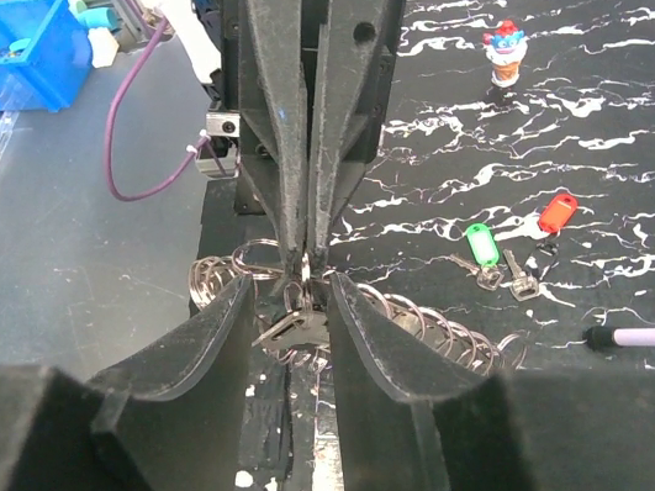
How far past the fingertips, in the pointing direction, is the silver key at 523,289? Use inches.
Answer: Roughly 6.4 in ahead of the tips.
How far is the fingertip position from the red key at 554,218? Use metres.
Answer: 0.417 m in a straight line.
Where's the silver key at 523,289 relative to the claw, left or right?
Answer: I'd say right.
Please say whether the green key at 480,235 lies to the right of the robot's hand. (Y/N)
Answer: Y.
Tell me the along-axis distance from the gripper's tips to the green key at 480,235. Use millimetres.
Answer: About 225 mm, forward only.
